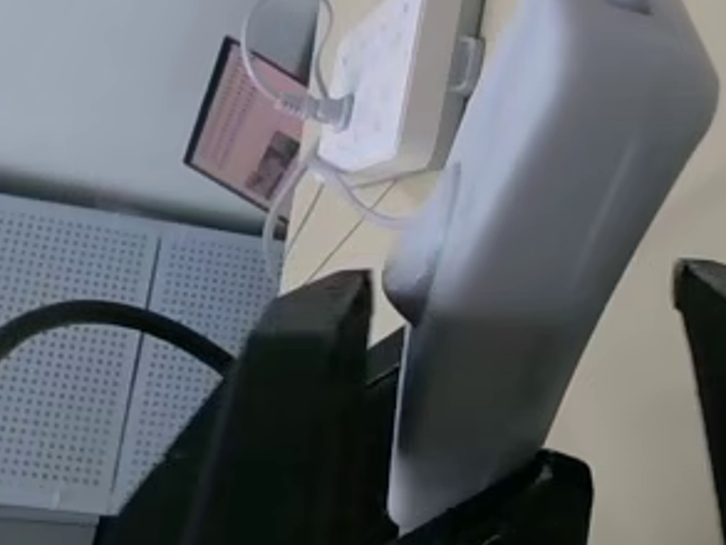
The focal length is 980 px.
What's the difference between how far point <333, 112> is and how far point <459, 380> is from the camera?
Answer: Close to 43.3 cm.
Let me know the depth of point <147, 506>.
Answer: Roughly 6.8 cm from the viewpoint.
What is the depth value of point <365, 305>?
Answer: I'd estimate 7.8 cm.
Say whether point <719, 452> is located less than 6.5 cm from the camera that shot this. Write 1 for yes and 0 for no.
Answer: 0
